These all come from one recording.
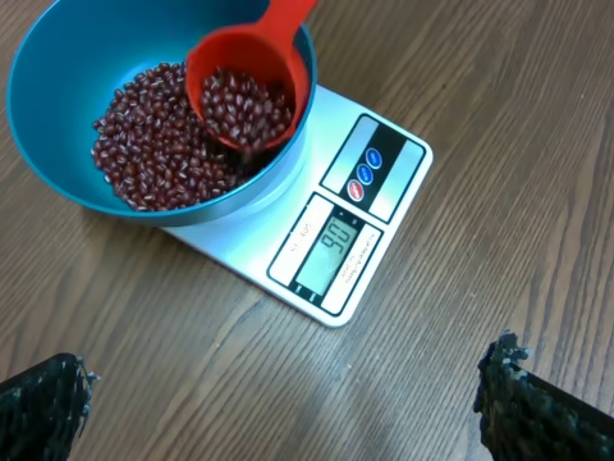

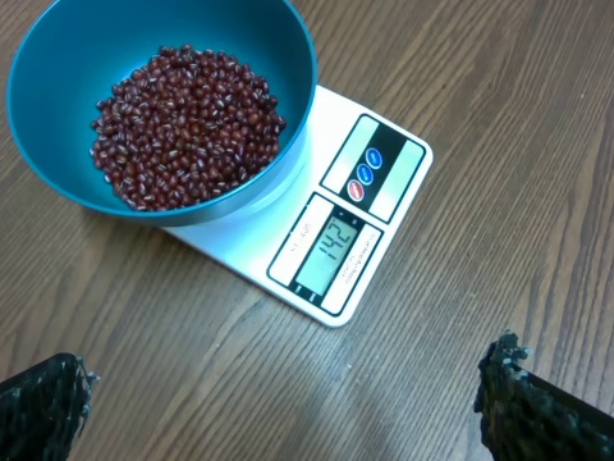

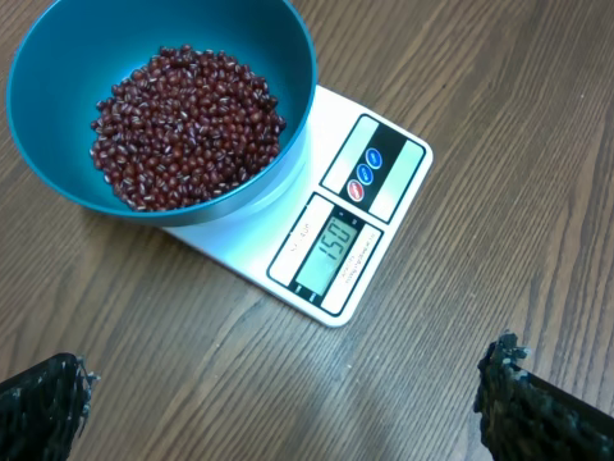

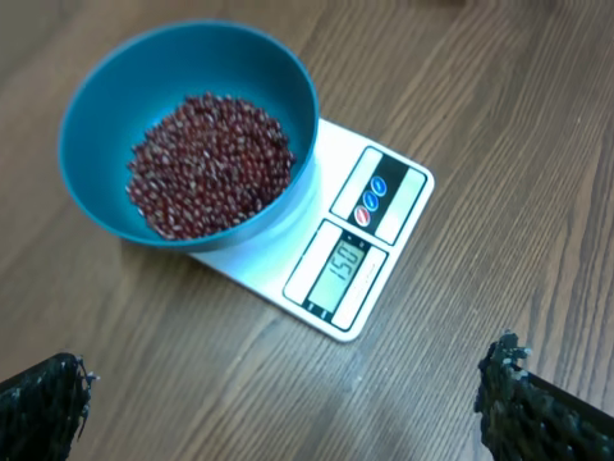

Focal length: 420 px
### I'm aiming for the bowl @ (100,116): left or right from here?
left

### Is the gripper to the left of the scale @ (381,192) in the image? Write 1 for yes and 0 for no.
1

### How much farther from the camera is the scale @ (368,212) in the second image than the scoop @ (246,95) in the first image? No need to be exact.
6cm

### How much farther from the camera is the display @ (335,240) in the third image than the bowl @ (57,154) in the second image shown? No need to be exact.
4cm

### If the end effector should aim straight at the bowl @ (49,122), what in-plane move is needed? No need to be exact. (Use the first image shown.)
left 14cm, up 2cm

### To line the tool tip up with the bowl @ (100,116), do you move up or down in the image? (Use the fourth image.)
up

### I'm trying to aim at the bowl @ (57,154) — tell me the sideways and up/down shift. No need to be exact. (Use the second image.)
left 13cm, up 1cm

